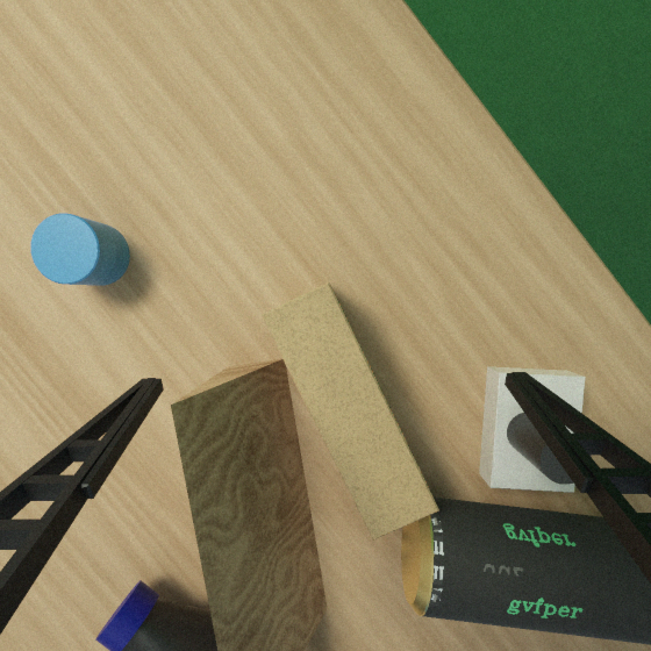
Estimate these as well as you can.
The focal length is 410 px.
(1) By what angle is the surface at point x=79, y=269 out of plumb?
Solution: 90°
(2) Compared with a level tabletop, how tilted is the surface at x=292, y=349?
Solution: 0°
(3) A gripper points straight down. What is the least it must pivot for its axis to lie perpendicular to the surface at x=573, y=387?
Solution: 0°
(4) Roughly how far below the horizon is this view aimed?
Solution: 85°
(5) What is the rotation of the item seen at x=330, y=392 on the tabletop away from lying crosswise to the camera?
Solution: 64°
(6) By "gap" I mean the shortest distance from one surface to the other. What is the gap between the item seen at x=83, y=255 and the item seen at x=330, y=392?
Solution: 3.3 inches
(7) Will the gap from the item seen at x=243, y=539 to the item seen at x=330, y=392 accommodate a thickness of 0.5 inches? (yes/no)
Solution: no
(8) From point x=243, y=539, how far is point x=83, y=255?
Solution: 6.0 inches
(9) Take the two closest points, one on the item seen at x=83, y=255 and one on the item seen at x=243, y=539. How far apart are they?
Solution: 3.0 inches
